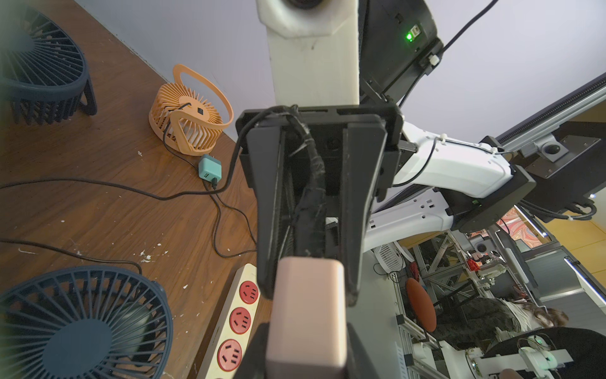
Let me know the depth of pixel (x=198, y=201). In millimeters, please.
About 411 mm.
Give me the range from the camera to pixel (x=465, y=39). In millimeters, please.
About 443 mm.
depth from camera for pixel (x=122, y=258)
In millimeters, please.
About 286 mm.
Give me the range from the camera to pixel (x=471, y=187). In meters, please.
About 0.319 m.
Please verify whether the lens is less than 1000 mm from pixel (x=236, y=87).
Yes.
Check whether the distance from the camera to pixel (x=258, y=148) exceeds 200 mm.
No.
